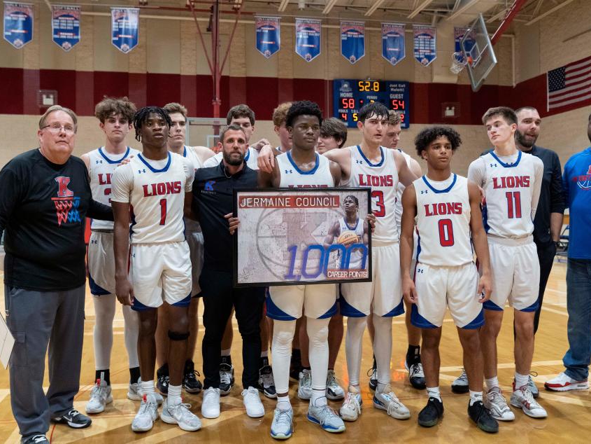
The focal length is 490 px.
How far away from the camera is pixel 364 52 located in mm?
13956

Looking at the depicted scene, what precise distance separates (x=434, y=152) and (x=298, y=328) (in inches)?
80.7

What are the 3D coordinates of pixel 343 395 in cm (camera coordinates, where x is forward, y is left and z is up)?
(394, -39, -139)

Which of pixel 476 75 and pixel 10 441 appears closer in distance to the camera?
pixel 10 441

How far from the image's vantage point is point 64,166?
3.21 meters

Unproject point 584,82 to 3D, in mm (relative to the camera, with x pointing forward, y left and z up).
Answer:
(14375, -8383, 4052)

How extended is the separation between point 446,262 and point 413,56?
14.8m

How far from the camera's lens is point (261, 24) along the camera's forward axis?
13273 millimetres

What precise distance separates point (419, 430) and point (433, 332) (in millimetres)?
668

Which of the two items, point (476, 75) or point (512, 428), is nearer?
point (512, 428)

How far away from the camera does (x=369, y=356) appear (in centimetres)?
515

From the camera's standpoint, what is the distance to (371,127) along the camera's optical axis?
3.70 m

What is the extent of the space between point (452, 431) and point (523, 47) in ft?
55.6

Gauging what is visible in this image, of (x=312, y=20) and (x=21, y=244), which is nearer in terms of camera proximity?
(x=21, y=244)

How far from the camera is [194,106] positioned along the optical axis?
609 inches

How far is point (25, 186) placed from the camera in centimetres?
300

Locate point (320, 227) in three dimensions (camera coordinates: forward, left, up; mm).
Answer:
(3207, -164, -34)

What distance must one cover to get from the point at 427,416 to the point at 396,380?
101 cm

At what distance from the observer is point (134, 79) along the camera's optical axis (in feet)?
49.7

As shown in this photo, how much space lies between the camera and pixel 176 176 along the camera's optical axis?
11.6 ft

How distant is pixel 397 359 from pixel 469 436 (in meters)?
1.78

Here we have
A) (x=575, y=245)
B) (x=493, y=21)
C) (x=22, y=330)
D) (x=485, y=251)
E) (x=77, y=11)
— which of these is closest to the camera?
(x=22, y=330)

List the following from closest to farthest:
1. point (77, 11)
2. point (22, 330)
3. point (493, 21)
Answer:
point (22, 330) < point (77, 11) < point (493, 21)
